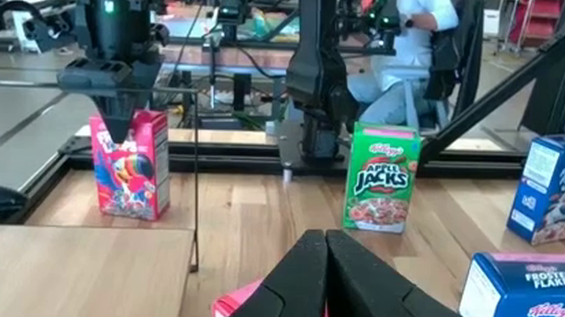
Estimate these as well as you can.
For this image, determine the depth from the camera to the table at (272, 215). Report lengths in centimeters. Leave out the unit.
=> 55.0
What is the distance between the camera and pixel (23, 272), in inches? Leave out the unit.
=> 13.9
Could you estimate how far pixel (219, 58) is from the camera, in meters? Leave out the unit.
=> 1.666
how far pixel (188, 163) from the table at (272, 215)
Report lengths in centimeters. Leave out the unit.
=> 17.2
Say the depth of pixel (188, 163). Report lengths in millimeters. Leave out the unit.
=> 649
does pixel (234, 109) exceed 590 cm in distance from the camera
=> no
